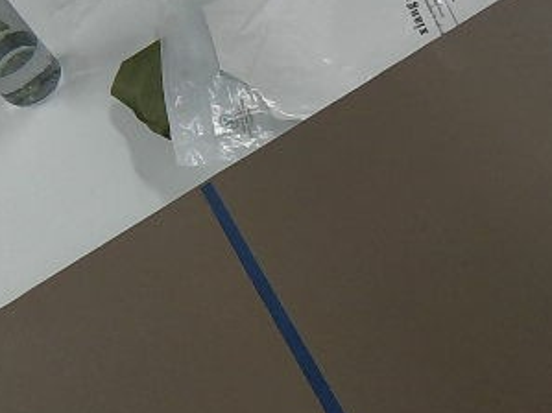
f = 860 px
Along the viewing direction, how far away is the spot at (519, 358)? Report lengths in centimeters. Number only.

51.7

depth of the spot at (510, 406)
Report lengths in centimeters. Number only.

50.3

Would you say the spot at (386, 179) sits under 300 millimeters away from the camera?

No.

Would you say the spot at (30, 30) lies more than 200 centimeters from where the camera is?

No.

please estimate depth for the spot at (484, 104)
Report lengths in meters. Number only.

0.630

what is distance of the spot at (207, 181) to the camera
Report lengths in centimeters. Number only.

68.0

